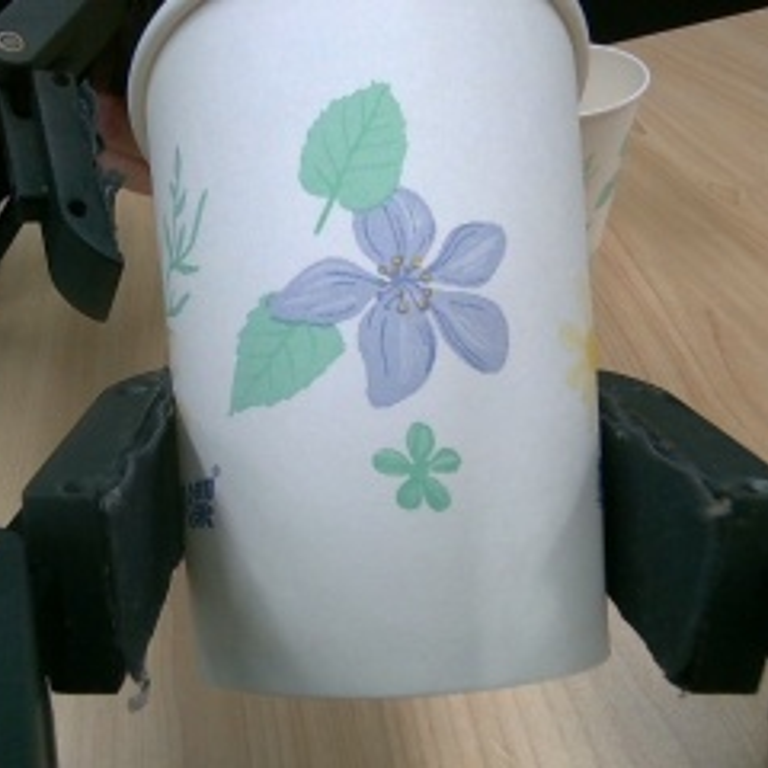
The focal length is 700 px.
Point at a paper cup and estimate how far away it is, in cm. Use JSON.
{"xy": [353, 123], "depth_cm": 7.7}
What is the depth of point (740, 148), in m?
0.379
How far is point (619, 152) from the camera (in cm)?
29.4
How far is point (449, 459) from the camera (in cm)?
7.6
